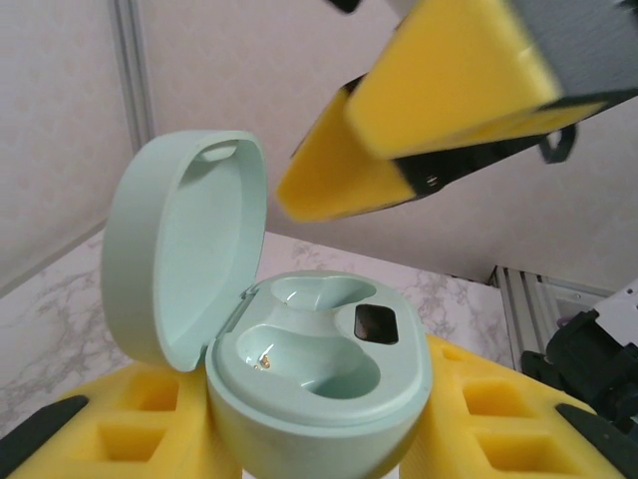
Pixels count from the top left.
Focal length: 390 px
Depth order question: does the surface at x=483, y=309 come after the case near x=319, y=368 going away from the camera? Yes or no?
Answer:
Yes.
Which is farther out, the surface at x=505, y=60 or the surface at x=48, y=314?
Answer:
The surface at x=48, y=314.
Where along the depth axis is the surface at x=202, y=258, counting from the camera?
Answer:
81 millimeters.
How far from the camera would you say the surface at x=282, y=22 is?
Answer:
613 millimeters.
